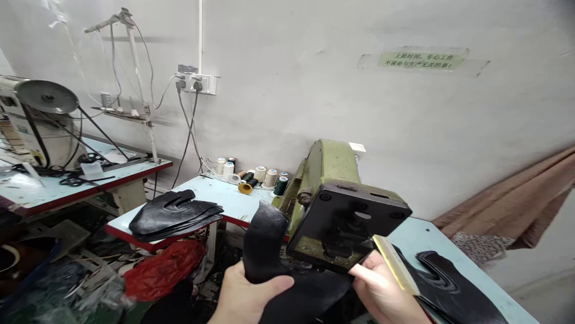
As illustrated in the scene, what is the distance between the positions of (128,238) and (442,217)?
1.118m

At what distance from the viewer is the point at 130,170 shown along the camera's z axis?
57.5cm

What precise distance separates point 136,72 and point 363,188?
0.831m

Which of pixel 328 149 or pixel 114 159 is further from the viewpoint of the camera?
pixel 114 159

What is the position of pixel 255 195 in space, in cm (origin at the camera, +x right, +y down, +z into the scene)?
(-13.7, 19.0, 64.7)

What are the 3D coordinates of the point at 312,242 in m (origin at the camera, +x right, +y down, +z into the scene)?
(0.028, 0.128, 0.193)

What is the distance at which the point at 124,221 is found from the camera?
35.2 cm

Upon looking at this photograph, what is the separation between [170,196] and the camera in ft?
1.587

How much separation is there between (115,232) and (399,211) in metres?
0.621

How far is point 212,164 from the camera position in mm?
810

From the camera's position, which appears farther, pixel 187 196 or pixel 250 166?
pixel 250 166

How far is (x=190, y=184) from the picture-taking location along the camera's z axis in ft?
1.988

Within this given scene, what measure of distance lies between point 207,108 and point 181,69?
0.727 feet

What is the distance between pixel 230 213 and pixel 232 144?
16.44 inches

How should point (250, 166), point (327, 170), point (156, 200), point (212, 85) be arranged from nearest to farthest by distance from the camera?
point (327, 170)
point (156, 200)
point (212, 85)
point (250, 166)

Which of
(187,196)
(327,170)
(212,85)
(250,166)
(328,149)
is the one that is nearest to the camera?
(327,170)

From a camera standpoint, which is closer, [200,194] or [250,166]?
[200,194]

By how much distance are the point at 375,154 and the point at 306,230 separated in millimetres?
597

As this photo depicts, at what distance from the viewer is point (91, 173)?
0.440 m

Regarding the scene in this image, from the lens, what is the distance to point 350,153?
32.0 centimetres

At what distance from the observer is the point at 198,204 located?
0.471 m

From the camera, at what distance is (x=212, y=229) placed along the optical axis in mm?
715

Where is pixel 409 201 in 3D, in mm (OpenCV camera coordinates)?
(492, 216, 753)
